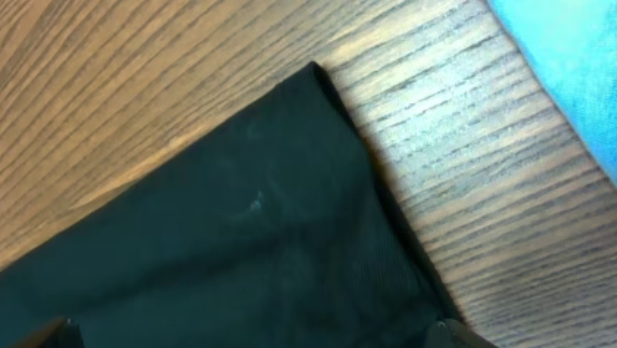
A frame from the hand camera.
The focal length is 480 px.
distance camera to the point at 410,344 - 184 mm
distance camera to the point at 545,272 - 180 mm
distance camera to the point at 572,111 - 160 mm
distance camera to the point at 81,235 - 252 mm
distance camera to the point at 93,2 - 247 mm
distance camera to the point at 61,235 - 258 mm
